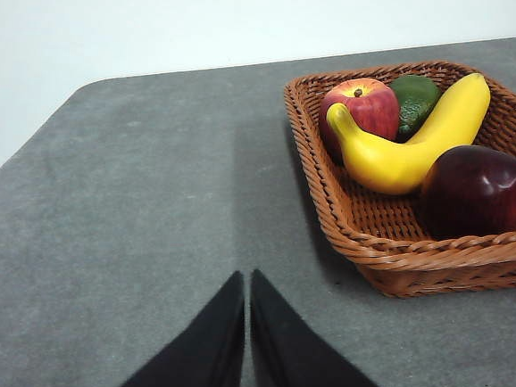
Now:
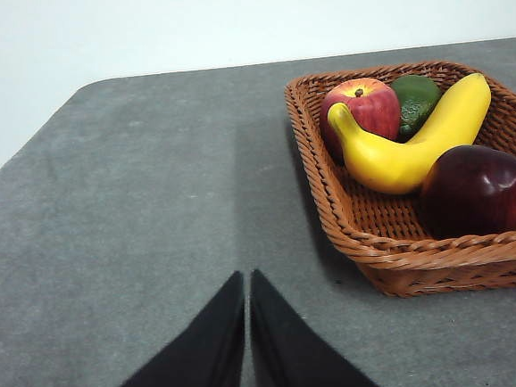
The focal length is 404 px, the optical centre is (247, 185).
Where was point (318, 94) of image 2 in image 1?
[317, 95]
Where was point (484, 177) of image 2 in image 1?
[483, 177]
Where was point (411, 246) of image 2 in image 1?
[410, 247]
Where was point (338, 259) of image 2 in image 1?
[338, 260]
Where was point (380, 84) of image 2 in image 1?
[379, 84]
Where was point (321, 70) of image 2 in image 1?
[321, 70]
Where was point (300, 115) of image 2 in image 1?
[299, 115]
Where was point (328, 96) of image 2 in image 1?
[328, 96]
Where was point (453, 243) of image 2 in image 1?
[452, 244]
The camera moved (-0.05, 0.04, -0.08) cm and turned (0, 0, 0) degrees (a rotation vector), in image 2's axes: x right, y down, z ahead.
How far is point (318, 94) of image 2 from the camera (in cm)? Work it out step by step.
Same point in image 1: (317, 95)
Lens distortion: small
Corrected for the turn = (317, 95) rotated by (0, 0, 0) degrees = (317, 95)
Parallax in x = 317 − 318 = -1 px, too small to triangulate
Depth ≈ 43.8 cm
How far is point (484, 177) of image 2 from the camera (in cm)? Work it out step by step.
Same point in image 1: (483, 177)
Lens distortion: small
Corrected for the turn = (483, 177) rotated by (0, 0, 0) degrees = (483, 177)
Parallax in x = 483 − 484 = -1 px, too small to triangulate
Depth ≈ 24.7 cm
